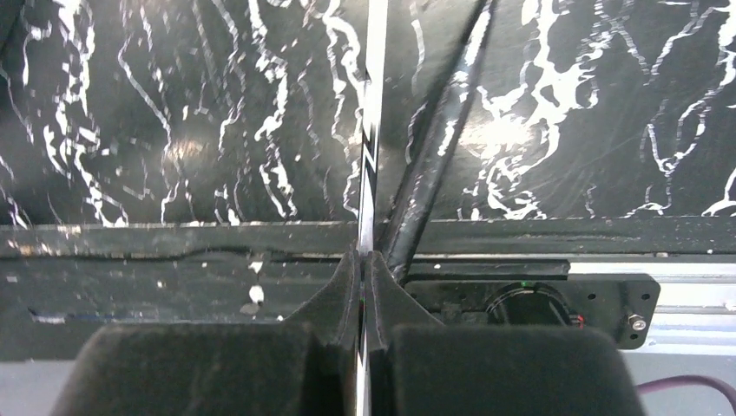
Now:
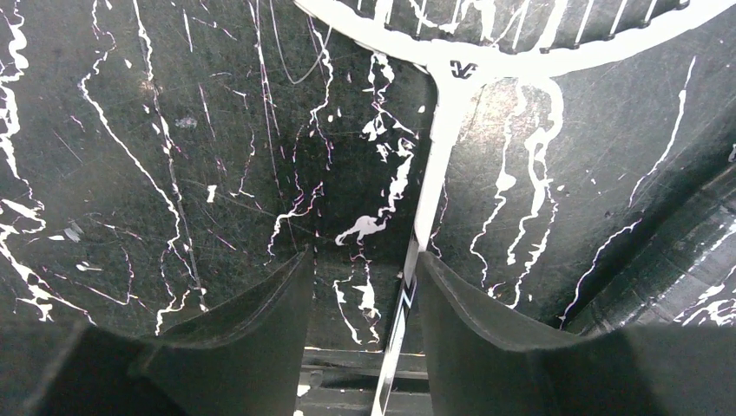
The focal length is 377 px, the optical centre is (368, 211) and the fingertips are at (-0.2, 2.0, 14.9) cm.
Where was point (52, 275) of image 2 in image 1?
[103, 179]
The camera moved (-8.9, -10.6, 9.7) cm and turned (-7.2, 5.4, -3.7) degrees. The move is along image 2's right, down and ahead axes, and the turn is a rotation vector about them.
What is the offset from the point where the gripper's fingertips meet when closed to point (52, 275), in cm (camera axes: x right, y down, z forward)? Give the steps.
Same point in image 1: (103, 179)
Lens distortion: small
Without the rotation = (103, 179) rotated by (7.2, -5.4, 3.7) degrees = (43, 106)
Shift in y = 106 - 275 = -169 px
Pixels from centre = 106 - 211 = -105 px
Depth = (focal length * move down - pixels from centre * move ahead) / shift = (377 * (-10.6) - (-105) * 9.7) / (-169) = (-3996.2 - (-1018.5)) / (-169) = -2977.7 / (-169) = 17.6 cm
Right of the camera ≈ -15.0 cm
Down from the camera ≈ 3.0 cm
From the fingertips = (right, down, depth) - fingertips = (-15.0, 3.0, 17.6) - (-0.2, 2.0, 14.9) = (-14.8, 1.0, 2.7) cm
Is that point where the fingertips would close? no
